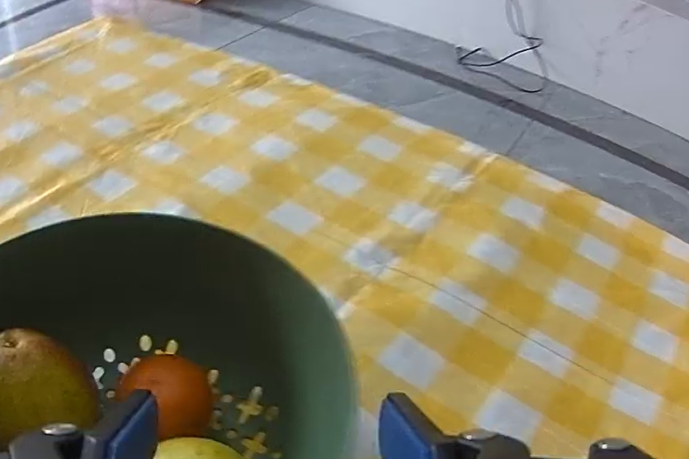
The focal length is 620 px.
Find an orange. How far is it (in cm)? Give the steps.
Position in the image: (181, 386)
Edge pixels: (136, 361), (206, 428)
Span in pixels = sqrt((206 - 136)^2 + (428 - 361)^2) = 97 px
True span ≈ 4.4 cm
Depth = focal length * true span / span in pixels = 620 * 4.4 / 97 = 28.1 cm
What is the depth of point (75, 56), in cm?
61.2
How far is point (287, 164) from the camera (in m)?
0.460
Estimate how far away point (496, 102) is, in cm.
138.2
